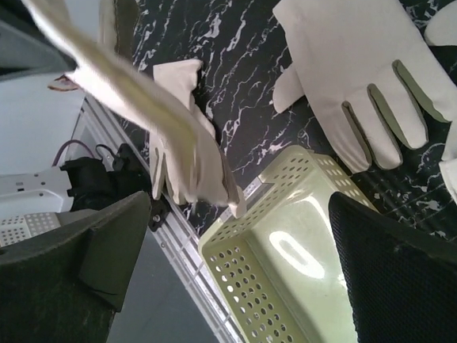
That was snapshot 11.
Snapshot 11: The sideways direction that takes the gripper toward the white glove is right.
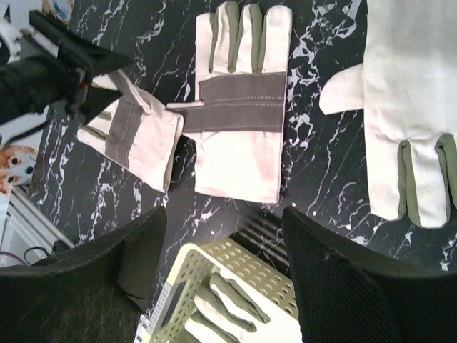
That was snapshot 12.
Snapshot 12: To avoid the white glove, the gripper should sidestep right.
